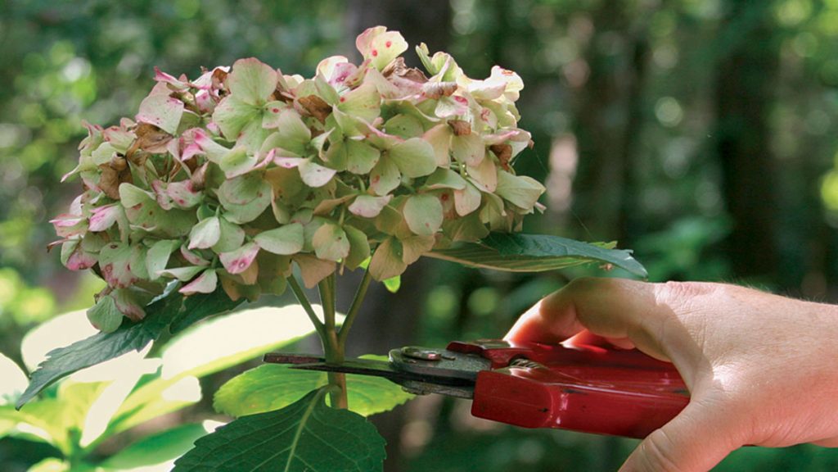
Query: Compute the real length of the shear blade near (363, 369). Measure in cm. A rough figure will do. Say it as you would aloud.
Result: Eight centimetres.
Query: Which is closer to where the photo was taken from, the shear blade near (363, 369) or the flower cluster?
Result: The flower cluster.
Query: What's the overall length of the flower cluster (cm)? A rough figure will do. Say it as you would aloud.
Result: Sixteen centimetres.
